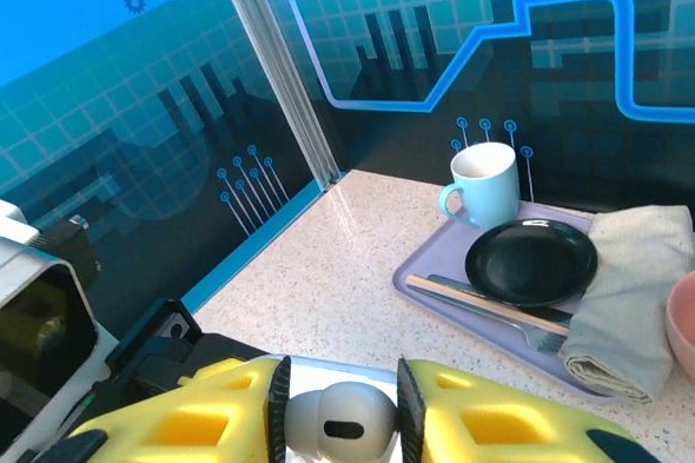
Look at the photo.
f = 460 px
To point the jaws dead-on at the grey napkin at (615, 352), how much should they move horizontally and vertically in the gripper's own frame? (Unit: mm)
245 mm to the right / 220 mm down.
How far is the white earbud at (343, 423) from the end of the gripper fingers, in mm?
10 mm.
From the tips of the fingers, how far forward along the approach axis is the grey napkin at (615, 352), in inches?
9.5 in.
